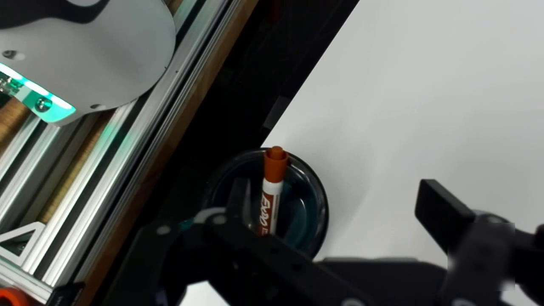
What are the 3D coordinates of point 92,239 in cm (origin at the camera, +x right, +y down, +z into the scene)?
(-16.3, 7.7, 28.0)

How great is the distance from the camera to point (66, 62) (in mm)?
233

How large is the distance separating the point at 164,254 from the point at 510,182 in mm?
368

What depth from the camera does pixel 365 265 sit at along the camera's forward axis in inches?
3.73

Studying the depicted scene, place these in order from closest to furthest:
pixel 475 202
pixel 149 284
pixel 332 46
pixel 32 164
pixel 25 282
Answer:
pixel 149 284 < pixel 25 282 < pixel 32 164 < pixel 475 202 < pixel 332 46

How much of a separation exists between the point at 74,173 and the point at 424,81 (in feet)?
1.293

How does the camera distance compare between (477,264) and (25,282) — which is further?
(25,282)

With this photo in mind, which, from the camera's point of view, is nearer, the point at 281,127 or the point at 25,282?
the point at 25,282

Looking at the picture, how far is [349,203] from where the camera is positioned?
334mm

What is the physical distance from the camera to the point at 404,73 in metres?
0.367

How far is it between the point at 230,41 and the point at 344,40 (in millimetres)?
139

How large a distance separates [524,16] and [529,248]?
1.294 feet

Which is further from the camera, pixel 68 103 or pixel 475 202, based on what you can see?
pixel 475 202

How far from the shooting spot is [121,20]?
0.239 metres

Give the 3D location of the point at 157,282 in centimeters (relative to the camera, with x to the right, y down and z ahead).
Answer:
(-3.1, 3.5, 8.4)

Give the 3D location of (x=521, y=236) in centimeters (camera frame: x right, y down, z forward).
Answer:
(9.0, 3.0, 11.4)

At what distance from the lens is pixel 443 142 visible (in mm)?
344

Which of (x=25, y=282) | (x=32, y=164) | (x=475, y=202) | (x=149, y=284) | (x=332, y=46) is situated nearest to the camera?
(x=149, y=284)

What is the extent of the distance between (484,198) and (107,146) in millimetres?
379

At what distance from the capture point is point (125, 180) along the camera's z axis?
11.46 inches

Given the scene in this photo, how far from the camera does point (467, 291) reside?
7.3cm

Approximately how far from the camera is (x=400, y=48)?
375mm

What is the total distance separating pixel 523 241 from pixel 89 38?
0.276 metres
